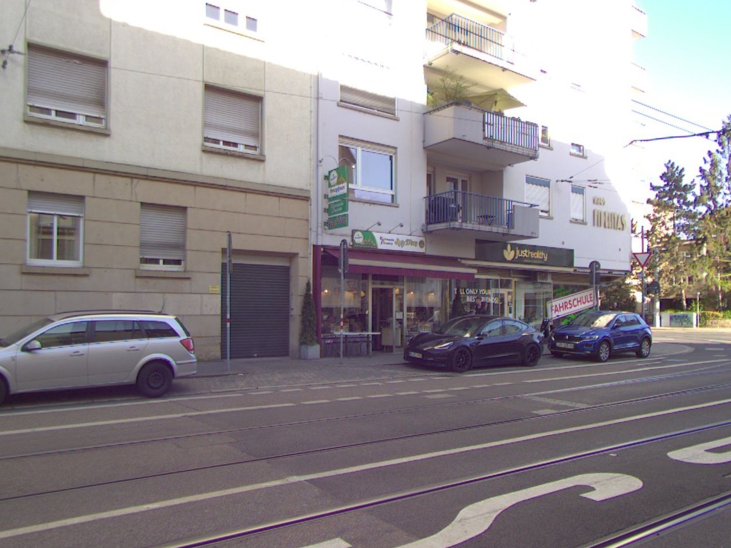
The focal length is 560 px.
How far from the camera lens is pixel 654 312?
5981cm

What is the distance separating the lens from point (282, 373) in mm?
12590

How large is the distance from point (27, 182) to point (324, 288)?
346 inches

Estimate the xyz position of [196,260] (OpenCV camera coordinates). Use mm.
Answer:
(-4449, -329, 14539)

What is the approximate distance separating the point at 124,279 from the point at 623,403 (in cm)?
1104

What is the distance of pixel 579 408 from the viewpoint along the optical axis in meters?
8.36

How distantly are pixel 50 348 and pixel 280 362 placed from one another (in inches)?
239

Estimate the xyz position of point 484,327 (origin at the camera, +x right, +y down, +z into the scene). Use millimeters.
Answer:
(3680, 1608, 17583)

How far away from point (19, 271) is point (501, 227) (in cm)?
1454

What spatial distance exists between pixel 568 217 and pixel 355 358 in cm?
1345

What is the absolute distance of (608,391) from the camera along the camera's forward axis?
32.7ft

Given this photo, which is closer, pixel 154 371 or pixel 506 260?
pixel 154 371

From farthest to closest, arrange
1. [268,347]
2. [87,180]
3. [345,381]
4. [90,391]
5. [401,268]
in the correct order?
[401,268] → [268,347] → [87,180] → [345,381] → [90,391]

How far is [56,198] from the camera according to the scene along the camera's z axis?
504 inches

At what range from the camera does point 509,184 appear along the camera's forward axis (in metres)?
22.2

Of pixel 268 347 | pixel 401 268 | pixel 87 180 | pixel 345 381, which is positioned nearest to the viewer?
pixel 345 381

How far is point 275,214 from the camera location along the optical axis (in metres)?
16.0

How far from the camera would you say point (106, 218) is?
43.4 feet

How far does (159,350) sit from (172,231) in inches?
201

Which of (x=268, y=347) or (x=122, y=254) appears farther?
(x=268, y=347)

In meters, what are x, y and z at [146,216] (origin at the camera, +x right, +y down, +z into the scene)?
(-5.57, -1.40, 13.98)

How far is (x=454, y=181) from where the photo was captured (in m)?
22.2
